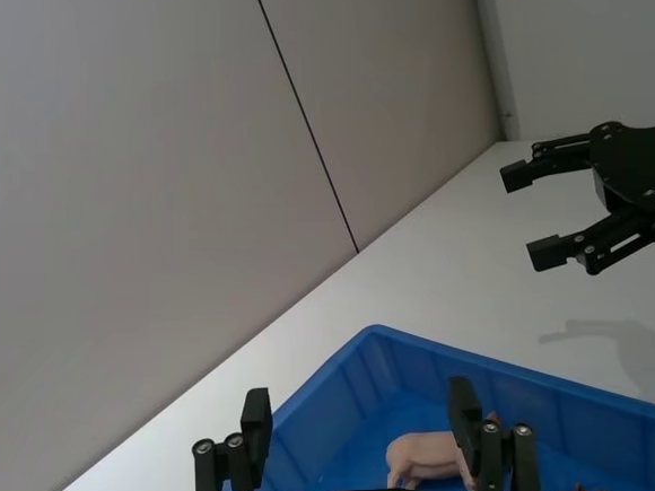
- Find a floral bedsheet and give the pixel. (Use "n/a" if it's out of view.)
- n/a
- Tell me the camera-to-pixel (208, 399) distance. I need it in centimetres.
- 49.4 cm
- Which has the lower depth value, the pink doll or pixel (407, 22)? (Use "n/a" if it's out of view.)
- the pink doll
